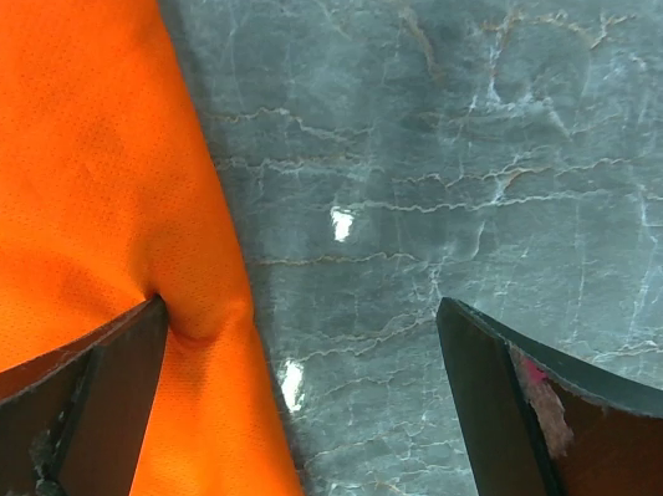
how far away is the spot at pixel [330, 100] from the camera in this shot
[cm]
15.0
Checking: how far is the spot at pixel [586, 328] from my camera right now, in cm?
18.3
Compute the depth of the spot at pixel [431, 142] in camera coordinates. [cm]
15.8
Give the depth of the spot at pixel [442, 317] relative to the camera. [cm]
15.2
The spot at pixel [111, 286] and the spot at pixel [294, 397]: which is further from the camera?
spot at pixel [294, 397]
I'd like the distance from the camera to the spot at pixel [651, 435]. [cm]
6.1
